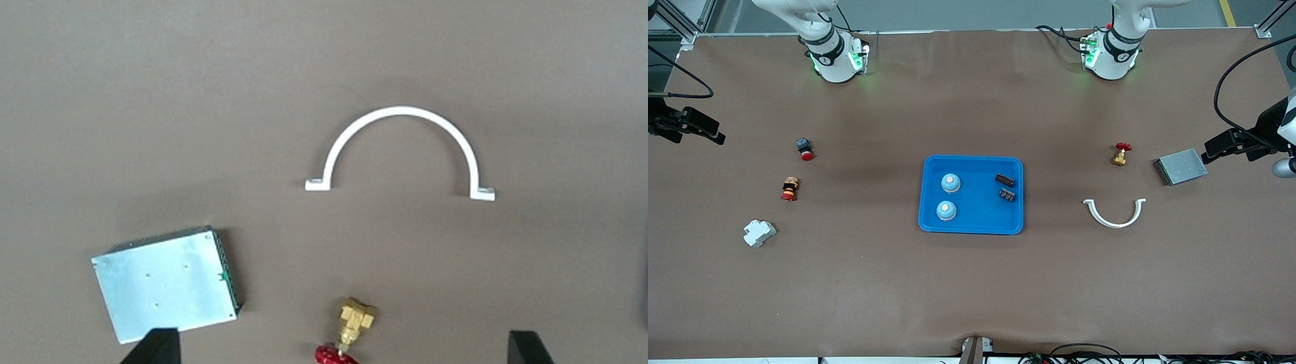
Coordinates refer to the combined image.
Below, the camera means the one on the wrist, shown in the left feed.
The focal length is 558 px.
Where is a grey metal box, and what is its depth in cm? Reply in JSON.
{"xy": [167, 284], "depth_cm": 57.6}
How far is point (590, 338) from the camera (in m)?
0.632
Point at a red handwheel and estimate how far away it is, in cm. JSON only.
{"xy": [337, 361], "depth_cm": 59.5}
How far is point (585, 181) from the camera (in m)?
0.606
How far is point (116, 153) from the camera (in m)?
0.590
